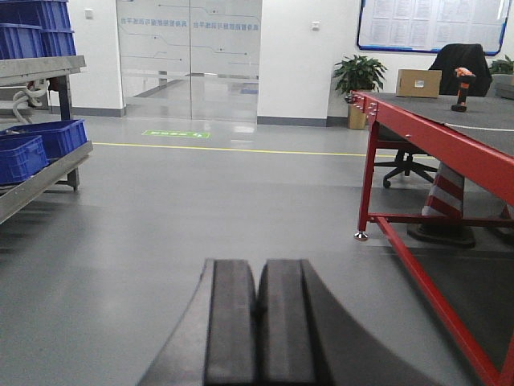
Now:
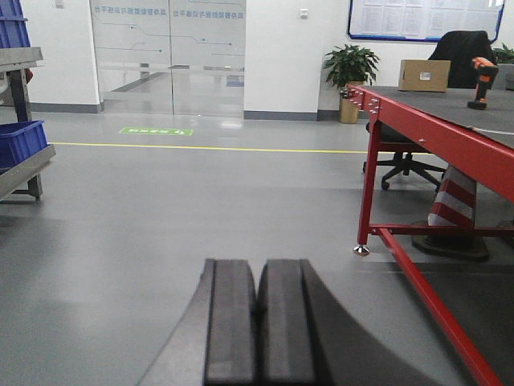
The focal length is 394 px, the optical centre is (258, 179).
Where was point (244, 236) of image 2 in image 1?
[257, 223]
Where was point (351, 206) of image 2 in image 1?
[354, 201]
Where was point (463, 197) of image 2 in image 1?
[451, 190]
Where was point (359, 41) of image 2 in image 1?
[368, 52]
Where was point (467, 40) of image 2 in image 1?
[463, 52]
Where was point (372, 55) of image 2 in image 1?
[379, 65]
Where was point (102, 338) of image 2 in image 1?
[140, 295]
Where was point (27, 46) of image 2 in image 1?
[74, 54]
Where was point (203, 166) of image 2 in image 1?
[220, 165]
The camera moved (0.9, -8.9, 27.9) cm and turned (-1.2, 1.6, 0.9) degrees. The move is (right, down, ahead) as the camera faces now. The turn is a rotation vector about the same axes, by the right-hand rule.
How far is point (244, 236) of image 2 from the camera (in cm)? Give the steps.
Match in image 1: (257, 223)
Lens distortion: small
With the camera's turn undone = (257, 223) rotated by (1.2, -1.6, -0.9) degrees = (247, 215)
Parallax in y = 215 - 236 = -21 px
Pixels from centre = 215 - 179 = 36 px
Depth = (focal length * move down - pixels from centre * move ahead) / parallax = (394 * (-8.9) - 36 * 27.9) / (-21) = (-3506.6 - 1004.4) / (-21) = -4511 / (-21) = 214.8 cm
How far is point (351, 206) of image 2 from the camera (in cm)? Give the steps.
Match in image 1: (354, 201)
Lens distortion: small
With the camera's turn undone = (354, 201) rotated by (1.2, -1.6, -0.9) degrees = (343, 191)
Parallax in y = 191 - 206 = -15 px
Pixels from centre = 191 - 179 = 12 px
Depth = (focal length * move down - pixels from centre * move ahead) / parallax = (394 * (-8.9) - 12 * 27.9) / (-15) = (-3506.6 - 334.8) / (-15) = -3841.4 / (-15) = 256.1 cm
